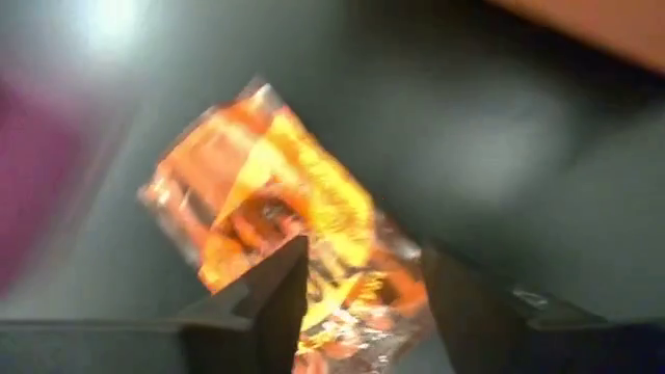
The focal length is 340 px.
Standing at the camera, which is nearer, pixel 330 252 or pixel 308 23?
pixel 330 252

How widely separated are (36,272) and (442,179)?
207 mm

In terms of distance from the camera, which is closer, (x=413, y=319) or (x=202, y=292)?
(x=413, y=319)

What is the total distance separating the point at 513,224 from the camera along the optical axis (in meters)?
0.134

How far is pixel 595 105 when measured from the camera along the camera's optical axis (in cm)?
13.1

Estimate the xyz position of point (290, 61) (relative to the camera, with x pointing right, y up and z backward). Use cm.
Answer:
(-2.1, 5.9, -15.4)

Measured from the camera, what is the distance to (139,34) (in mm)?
168

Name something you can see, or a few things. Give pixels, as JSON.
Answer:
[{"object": "packet", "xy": [281, 239]}]

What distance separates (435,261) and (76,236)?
6.97 inches

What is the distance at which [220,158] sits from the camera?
0.435ft

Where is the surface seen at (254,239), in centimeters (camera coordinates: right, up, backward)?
(-3.1, -1.9, -12.8)

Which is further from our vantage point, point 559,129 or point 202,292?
point 202,292

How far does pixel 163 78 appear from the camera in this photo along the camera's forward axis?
16.5 cm

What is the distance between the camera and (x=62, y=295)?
0.555 feet

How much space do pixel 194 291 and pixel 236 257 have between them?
43mm

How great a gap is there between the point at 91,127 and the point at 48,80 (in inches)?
1.51

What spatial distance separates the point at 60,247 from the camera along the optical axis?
0.560 ft

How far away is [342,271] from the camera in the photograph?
0.388ft
